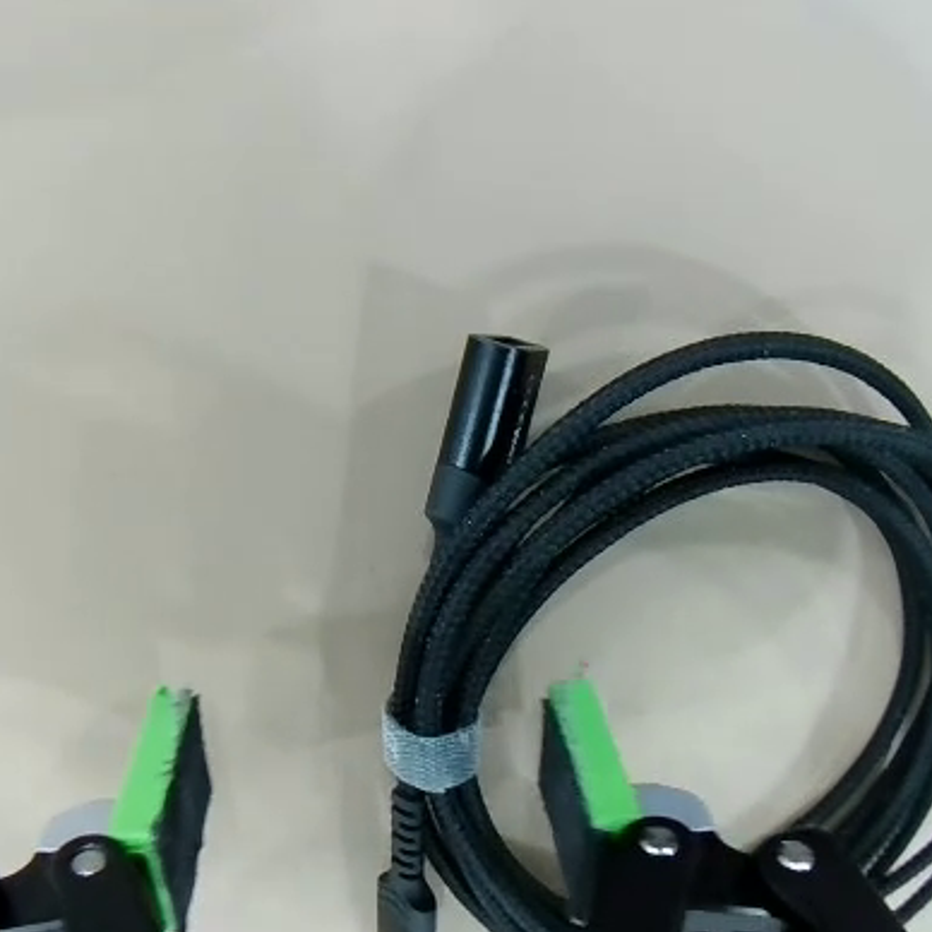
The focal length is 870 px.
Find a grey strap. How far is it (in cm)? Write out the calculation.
Location: (433, 753)
Edge pixels: (385, 752), (478, 759)
Apparent size = sqrt((478 - 385)^2 + (759 - 752)^2) = 93 px
Real size ≈ 1.6 cm
Distance = focal length * real size / apparent size = 870 * 1.6 / 93 = 15.0 cm
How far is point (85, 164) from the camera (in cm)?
14.1
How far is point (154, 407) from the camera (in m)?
0.151
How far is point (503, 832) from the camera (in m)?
0.171
